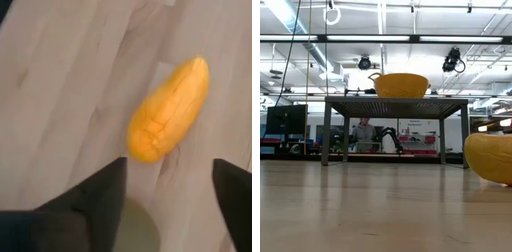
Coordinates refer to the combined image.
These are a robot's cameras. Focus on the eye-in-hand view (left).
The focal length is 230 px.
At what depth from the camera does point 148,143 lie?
0.207 m

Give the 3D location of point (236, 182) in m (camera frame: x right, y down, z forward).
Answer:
(0.040, 0.020, 0.078)

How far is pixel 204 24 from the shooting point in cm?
27.6

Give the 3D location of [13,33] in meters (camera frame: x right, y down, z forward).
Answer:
(-0.137, -0.113, 0.296)

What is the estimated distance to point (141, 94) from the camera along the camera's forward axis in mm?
264

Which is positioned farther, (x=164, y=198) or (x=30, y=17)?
(x=30, y=17)

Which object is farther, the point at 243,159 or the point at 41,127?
the point at 41,127

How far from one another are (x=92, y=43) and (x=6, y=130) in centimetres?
14.0

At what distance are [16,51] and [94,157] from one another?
6.38 inches

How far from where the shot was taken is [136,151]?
216 millimetres

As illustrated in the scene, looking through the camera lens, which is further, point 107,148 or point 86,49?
point 86,49

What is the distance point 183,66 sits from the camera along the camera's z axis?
21.9 centimetres

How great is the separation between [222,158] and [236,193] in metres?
0.176

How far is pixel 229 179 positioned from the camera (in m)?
0.083

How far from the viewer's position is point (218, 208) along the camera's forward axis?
0.230 metres

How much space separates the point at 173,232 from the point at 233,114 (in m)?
0.146

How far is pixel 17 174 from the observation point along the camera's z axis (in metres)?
0.259

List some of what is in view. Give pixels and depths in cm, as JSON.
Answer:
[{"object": "olive-green fruit", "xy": [134, 225], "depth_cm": 23.5}]
